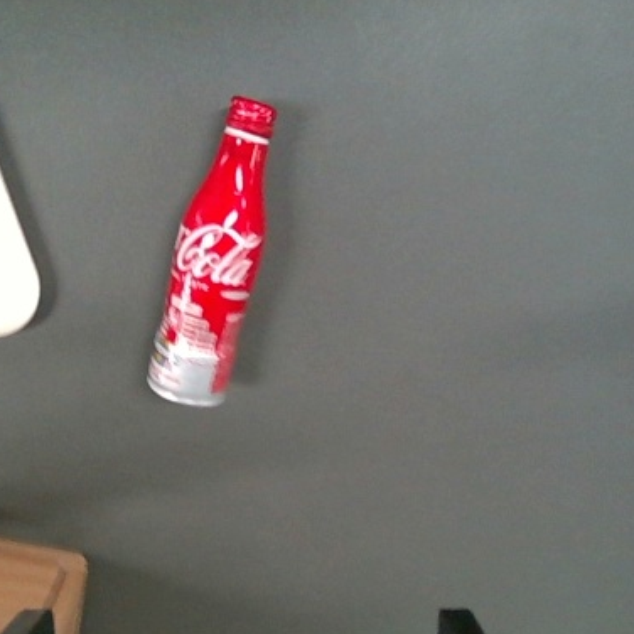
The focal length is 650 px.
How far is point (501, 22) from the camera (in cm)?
38.4
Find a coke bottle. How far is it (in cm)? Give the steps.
Pixel: (223, 230)
Endpoints: (183, 403), (251, 101)
Span in pixels = √((251 − 183)² + (403 − 101)²) = 310 px
Real span ≈ 18.2 cm
Distance from the camera = focal length × real span ÷ span in pixels = 650 × 18.2 ÷ 310 = 38.2 cm
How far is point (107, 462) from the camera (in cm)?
48.5
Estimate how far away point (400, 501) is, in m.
0.509
